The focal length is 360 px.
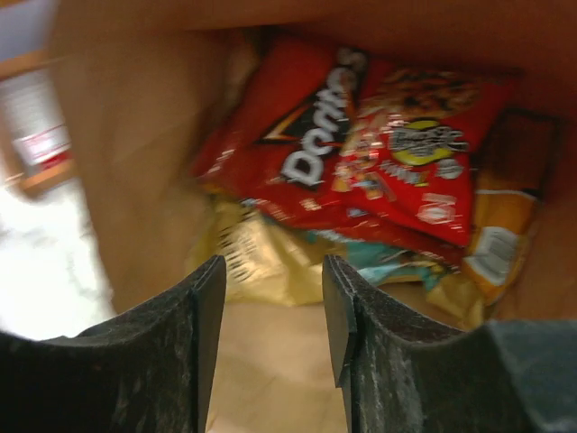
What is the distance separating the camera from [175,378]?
80 millimetres

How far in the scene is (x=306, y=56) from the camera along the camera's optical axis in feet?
0.977

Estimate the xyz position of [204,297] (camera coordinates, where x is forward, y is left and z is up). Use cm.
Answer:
(10.6, 2.6, -2.4)

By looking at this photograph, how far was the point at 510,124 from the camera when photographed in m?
0.299

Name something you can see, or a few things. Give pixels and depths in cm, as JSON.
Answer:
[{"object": "tan-gold bag", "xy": [261, 262], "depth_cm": 28.0}]

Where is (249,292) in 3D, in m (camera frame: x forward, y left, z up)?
(0.282, 0.033, -0.059)

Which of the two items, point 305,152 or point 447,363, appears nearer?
point 447,363

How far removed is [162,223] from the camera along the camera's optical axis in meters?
0.271

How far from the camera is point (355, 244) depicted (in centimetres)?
28.3

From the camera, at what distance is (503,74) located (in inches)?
10.12

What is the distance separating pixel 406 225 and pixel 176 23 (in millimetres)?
207

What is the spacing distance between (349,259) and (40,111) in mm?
368

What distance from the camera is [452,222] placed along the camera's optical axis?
24.6cm

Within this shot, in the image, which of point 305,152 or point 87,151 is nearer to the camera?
point 87,151

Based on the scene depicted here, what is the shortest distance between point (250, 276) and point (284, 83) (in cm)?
16.0

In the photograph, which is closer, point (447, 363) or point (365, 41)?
point (447, 363)

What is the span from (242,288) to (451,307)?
0.154 meters

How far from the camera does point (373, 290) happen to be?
10.2cm
